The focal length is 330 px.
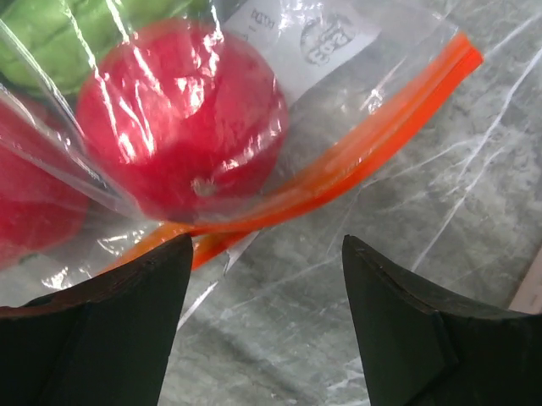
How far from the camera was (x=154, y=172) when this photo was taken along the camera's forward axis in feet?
0.428

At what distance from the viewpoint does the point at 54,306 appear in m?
0.069

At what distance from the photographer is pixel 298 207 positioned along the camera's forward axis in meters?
0.152

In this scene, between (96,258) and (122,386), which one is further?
(96,258)

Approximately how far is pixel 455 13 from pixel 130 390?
0.652ft

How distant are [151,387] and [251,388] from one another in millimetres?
104

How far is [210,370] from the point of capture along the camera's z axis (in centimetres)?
19.1

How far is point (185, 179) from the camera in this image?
0.437ft

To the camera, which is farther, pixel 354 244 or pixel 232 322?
pixel 232 322

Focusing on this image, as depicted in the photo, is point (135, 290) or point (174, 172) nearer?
point (135, 290)

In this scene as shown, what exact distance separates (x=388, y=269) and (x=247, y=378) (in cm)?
13.3

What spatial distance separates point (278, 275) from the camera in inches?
7.10

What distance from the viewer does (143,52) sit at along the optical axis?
0.418 feet

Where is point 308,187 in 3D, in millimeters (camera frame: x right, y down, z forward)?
(14, -6, 151)

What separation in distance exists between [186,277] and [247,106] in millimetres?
77

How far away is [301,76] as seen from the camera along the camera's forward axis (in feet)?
0.538

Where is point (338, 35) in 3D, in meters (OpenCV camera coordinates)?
(0.029, -0.080, 0.160)

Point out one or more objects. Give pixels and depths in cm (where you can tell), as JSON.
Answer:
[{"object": "orange zip strip", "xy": [356, 161]}, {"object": "red fruit", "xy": [179, 127], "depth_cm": 12.6}]
